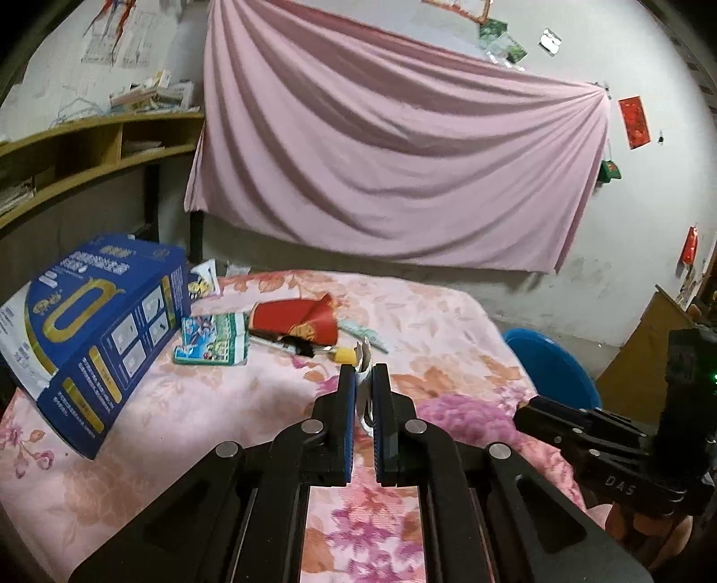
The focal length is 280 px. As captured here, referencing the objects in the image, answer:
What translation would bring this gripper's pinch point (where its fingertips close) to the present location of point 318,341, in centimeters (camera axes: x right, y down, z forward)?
(-3.7, 0.1, 11.6)

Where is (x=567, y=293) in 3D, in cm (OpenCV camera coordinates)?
(129.7, -5.0, 136.7)

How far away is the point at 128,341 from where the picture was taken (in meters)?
0.145

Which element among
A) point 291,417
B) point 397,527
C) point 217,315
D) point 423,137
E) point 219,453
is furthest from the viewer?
point 423,137

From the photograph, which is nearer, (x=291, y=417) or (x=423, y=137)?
(x=291, y=417)

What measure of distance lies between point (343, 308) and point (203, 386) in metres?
0.199

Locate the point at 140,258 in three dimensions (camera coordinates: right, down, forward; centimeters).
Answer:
(-18.9, -3.7, 17.9)

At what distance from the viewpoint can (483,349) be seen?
0.332m

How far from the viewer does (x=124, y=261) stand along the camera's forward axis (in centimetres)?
17.0

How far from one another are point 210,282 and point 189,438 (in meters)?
0.191

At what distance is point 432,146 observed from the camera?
926mm

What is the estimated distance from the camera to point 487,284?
1.335 metres

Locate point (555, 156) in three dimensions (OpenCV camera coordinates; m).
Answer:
(0.898, -0.667, 0.893)

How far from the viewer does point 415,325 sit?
359mm

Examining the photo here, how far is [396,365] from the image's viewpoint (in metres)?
0.275

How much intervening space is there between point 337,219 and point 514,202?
78.0cm

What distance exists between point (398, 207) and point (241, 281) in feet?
2.786

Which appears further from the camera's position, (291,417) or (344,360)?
(344,360)

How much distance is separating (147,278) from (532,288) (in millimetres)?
1643

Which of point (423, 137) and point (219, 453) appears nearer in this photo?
point (219, 453)

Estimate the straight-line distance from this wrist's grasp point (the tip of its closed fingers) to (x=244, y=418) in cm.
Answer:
10.7

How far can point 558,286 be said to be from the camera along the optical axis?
1.337 metres

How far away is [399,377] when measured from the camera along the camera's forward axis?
0.253 metres

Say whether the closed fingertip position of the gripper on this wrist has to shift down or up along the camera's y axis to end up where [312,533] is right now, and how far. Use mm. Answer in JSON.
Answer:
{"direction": "down", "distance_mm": 103}

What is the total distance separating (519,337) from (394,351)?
1.116 feet

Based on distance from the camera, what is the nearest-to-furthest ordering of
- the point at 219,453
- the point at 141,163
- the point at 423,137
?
the point at 219,453 → the point at 141,163 → the point at 423,137

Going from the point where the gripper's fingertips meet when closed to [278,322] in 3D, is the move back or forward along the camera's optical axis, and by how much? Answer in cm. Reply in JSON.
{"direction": "forward", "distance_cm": 10.1}
